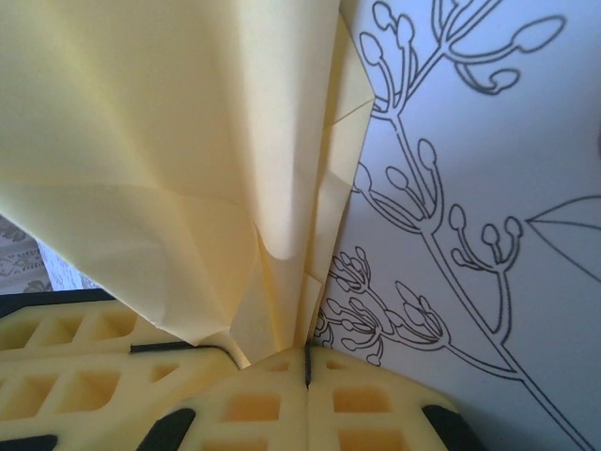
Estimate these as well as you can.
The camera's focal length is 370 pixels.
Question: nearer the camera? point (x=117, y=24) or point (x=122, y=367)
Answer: Point (x=117, y=24).

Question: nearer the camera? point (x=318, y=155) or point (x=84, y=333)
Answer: Point (x=318, y=155).

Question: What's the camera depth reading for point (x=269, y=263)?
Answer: ~7.6 centimeters.

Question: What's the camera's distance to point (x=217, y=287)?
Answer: ~7.7 centimeters.

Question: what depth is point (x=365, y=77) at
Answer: ~6.0 centimeters.

